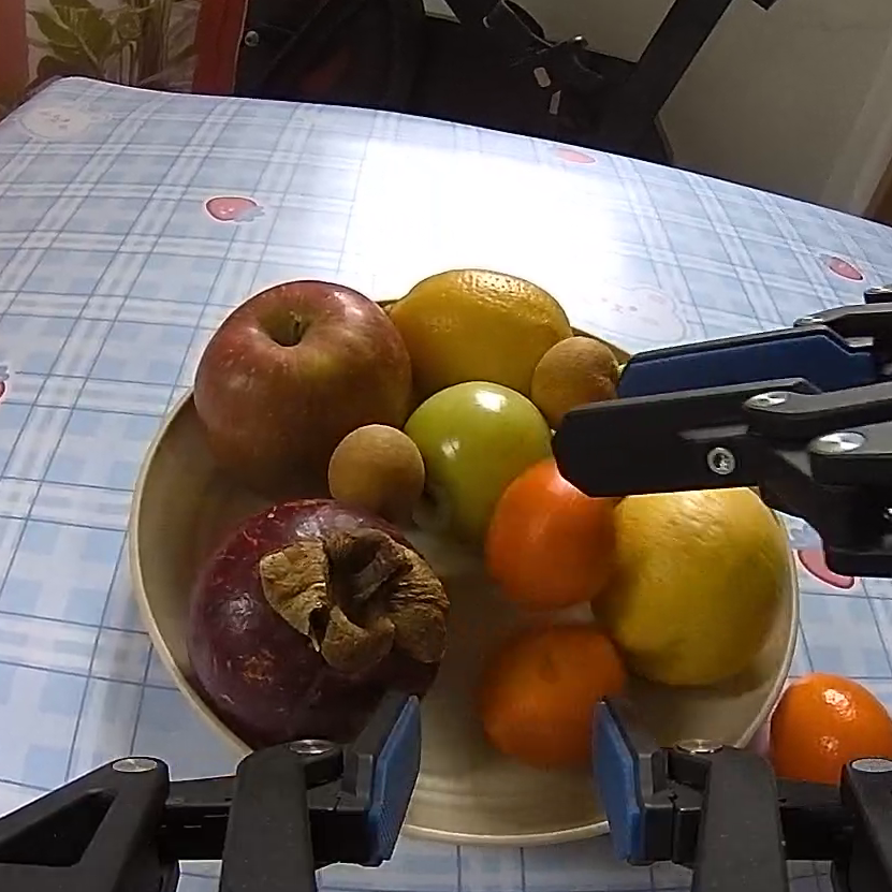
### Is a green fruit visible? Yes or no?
Yes

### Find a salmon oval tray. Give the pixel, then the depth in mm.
I'd need a view that shows the salmon oval tray, and this one doesn't.

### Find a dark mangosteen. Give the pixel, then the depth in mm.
(316, 616), 151 millimetres

